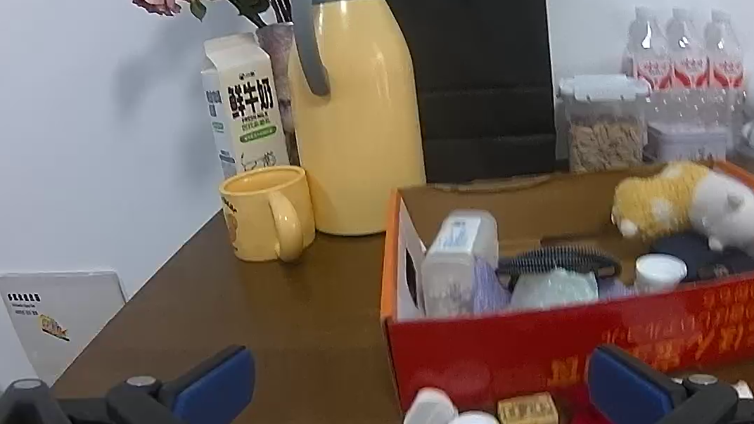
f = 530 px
1. If a flash went off at the camera, which object would its light reach first, the plush toy or the small tan packet at (529,410)?
the small tan packet
2. Which direction, right or left, would you tug the white lid to get it farther from the middle of the image?
right
3. If the image were flipped top to bottom before planning, on which side, right or left, would the plush toy appear?
right
4. In the image, which direction should the white lid be nudged to increase its distance from the yellow mug, left or right?
right
5. If the camera wanted to lean toward the black comb, which way would it lean, left or right?
right
